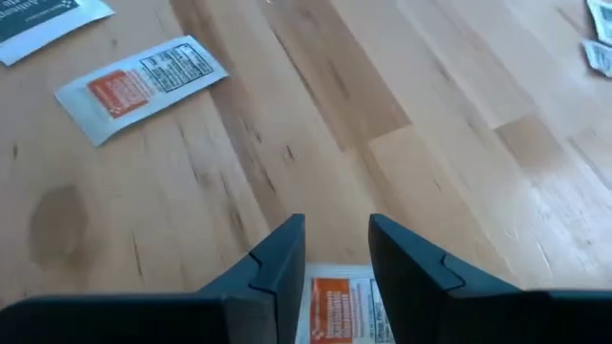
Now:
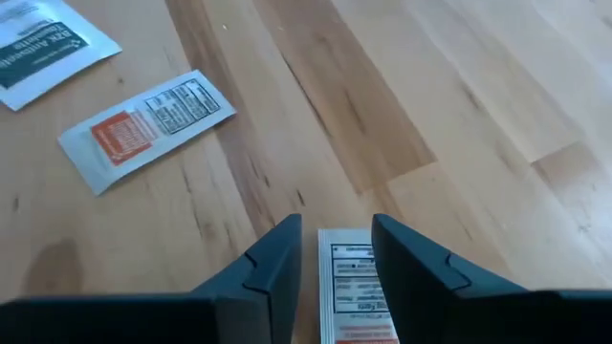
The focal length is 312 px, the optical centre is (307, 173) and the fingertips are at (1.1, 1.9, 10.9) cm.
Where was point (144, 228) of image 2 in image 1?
[145, 176]
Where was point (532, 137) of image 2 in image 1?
[494, 106]
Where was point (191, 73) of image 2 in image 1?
[184, 37]
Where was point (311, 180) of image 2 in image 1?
[300, 138]
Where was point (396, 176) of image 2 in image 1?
[376, 137]
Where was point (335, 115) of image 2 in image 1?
[320, 81]
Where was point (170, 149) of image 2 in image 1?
[166, 106]
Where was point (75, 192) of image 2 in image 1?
[74, 142]
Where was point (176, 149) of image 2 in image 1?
[172, 106]
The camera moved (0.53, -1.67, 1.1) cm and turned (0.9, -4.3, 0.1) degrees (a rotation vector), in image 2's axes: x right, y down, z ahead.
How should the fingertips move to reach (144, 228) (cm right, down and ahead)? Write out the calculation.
In image 1: (145, 176)
Lens distortion: small
Without the rotation = (145, 176) rotated by (-0.9, 4.3, -0.1) degrees = (174, 181)
Disparity in y = 181 − 228 = -47 px
Pixels from centre = 181 − 173 = 8 px
Depth = (focal length × move down − pixels from centre × move ahead) / disparity = (312 × (-1.67) − 8 × 1.1) / (-47) = (-521.04 − 8.8) / (-47) = -529.84 / (-47) = 11.3 cm
Right of the camera = (x − centre x) × depth / focal length = (144 − 307) × 11.3 / 312 = -5.9 cm
Down from the camera = (y − centre y) × depth / focal length = (228 − 173) × 11.3 / 312 = 2.0 cm
Offset = (right, down, depth) − fingertips = (-5.9, 2.0, 11.3) − (1.1, 1.9, 10.9) = (-7.0, 0.1, 0.4) cm
Between the fingers? no
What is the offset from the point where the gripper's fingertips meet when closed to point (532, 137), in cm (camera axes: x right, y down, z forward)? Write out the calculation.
In image 1: (494, 106)
Lens distortion: small
Without the rotation = (494, 106) rotated by (-0.9, 4.3, -0.1) degrees = (527, 108)
Disparity in y = 108 − 137 = -29 px
Pixels from centre = 108 − 173 = -65 px
Depth = (focal length × move down − pixels from centre × move ahead) / disparity = (312 × (-1.67) − (-65) × 1.1) / (-29) = (-521.04 − (-71.5)) / (-29) = -449.54 / (-29) = 15.5 cm
Right of the camera = (x − centre x) × depth / focal length = (532 − 307) × 15.5 / 312 = 11.2 cm
Down from the camera = (y − centre y) × depth / focal length = (137 − 173) × 15.5 / 312 = -1.8 cm
Offset = (right, down, depth) − fingertips = (11.2, -1.8, 15.5) − (1.1, 1.9, 10.9) = (10.1, -3.7, 4.6) cm
Between the fingers? no
